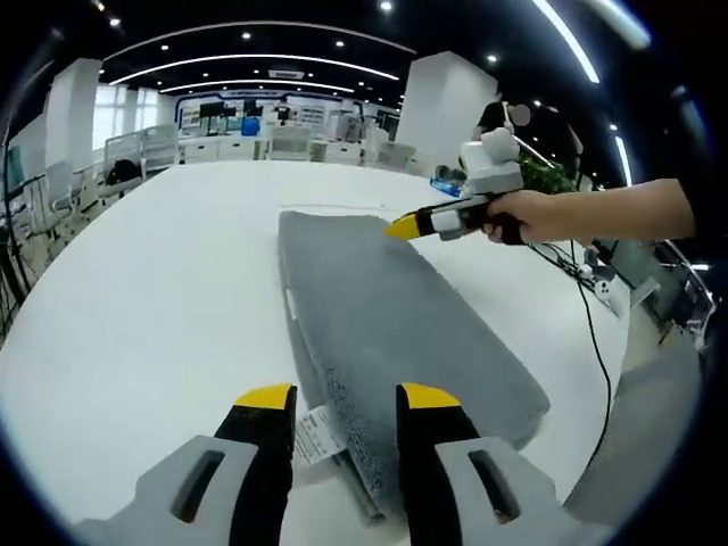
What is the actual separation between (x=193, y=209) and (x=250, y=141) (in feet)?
7.575

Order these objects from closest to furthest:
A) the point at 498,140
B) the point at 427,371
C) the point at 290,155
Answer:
the point at 427,371, the point at 498,140, the point at 290,155

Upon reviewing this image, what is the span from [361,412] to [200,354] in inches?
5.08

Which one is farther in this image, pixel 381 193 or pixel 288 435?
pixel 381 193

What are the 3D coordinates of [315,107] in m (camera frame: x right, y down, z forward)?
(-1.073, -4.378, 5.063)

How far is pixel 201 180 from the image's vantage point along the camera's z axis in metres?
0.546

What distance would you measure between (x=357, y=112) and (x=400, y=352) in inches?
260.38

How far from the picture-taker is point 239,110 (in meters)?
4.119

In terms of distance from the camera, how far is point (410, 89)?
3141mm

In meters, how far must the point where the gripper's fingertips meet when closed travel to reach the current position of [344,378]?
0.029

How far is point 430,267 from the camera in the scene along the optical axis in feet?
0.953

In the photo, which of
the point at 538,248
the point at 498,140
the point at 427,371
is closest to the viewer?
the point at 427,371

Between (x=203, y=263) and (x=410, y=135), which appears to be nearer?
(x=203, y=263)

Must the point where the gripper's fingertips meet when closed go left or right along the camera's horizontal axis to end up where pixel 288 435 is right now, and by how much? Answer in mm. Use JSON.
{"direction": "left", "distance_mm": 21}

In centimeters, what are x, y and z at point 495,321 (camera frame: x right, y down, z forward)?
(17.1, 5.5, 26.0)

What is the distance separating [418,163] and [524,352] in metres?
3.089

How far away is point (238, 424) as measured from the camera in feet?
0.213

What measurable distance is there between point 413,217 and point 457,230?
0.187 feet

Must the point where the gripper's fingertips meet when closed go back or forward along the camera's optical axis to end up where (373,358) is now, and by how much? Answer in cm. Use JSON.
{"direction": "forward", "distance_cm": 4.1}

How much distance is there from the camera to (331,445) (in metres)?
0.107

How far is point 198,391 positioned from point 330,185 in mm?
608

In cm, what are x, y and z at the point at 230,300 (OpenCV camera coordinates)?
(-12.2, 2.3, 20.9)

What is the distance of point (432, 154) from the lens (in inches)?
114.60

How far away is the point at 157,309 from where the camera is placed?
172mm

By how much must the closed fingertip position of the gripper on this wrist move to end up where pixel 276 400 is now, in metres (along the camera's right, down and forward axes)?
(-0.030, -0.001, -0.040)

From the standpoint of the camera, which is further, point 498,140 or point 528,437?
point 498,140

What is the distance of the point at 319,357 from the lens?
160 millimetres
